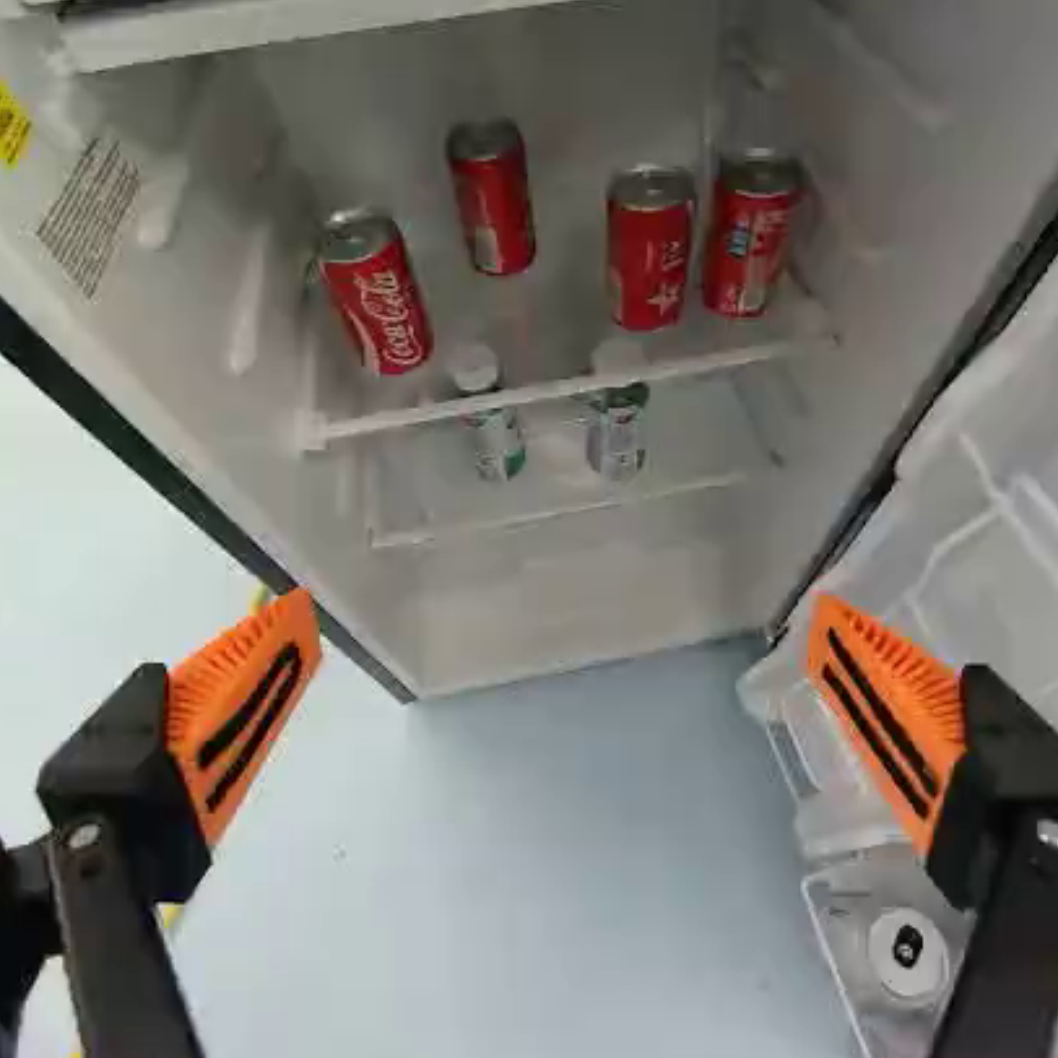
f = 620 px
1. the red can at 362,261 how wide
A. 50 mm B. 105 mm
A
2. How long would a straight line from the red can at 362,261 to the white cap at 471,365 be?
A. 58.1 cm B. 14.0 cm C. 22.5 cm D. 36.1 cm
B
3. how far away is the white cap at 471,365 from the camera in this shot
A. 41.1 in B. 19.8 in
B
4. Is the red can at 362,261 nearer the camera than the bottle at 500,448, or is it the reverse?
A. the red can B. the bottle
A
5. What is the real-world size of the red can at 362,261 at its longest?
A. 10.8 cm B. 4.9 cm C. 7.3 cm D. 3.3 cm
A
